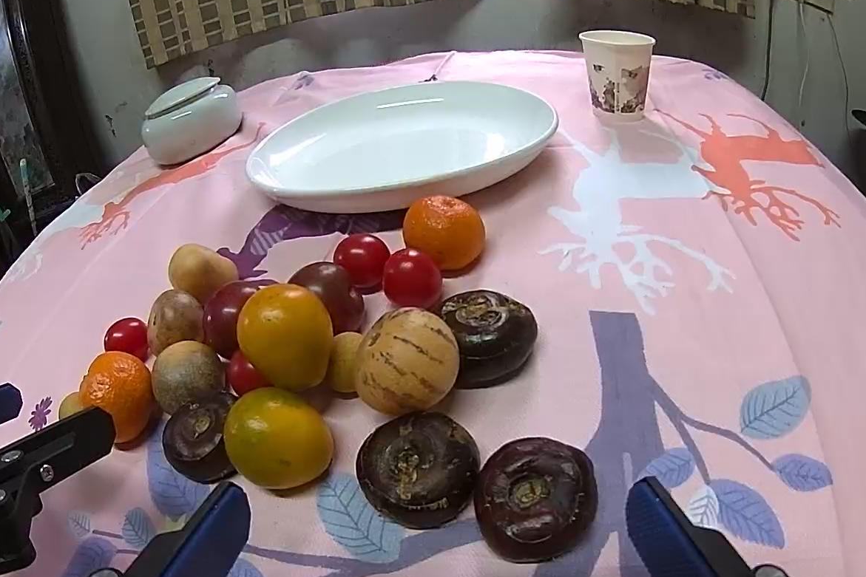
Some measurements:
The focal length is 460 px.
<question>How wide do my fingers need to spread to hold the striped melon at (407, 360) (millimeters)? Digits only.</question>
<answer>38</answer>
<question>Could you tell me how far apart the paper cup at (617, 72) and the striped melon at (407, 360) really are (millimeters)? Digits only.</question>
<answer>350</answer>
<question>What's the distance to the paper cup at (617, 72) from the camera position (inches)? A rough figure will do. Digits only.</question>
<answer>13</answer>
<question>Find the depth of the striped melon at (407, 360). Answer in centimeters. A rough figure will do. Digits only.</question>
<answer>15</answer>
